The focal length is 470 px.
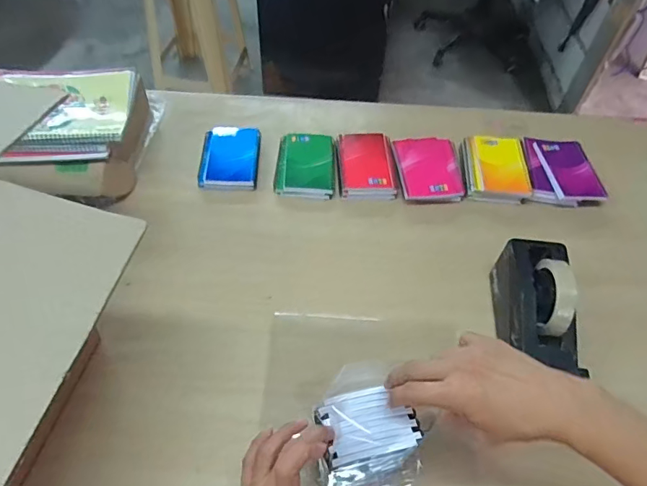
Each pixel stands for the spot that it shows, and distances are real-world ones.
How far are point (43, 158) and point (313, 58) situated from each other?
6.768 ft

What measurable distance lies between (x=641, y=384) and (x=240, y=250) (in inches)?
23.12

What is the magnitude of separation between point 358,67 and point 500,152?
1.888m

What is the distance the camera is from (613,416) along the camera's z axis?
34.1 cm

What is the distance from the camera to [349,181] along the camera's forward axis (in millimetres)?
808

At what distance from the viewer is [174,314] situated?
657 mm

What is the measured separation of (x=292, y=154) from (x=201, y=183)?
0.165m

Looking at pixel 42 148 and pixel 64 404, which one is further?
pixel 42 148

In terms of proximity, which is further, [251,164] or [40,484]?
[251,164]

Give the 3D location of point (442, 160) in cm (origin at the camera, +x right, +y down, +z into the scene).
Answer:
(20.9, -14.5, 83.2)

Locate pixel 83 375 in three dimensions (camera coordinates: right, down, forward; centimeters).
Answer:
(-30.3, 16.7, 59.8)

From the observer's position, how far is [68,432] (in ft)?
1.841

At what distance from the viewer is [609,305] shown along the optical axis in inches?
26.37

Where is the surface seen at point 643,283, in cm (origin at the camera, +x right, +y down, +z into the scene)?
(46.2, 5.8, 68.3)

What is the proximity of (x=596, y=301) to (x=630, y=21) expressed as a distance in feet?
7.004

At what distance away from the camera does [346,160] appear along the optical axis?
833mm

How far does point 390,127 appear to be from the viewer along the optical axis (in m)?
0.921

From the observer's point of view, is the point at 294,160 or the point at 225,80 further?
the point at 225,80

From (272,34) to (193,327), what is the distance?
220.9cm

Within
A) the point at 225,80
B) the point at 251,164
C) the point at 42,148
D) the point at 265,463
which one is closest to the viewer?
the point at 265,463

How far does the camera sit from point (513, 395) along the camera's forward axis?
0.354 metres

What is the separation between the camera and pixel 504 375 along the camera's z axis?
36.4cm

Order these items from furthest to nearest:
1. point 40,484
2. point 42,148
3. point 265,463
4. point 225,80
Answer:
point 225,80 > point 42,148 > point 40,484 > point 265,463
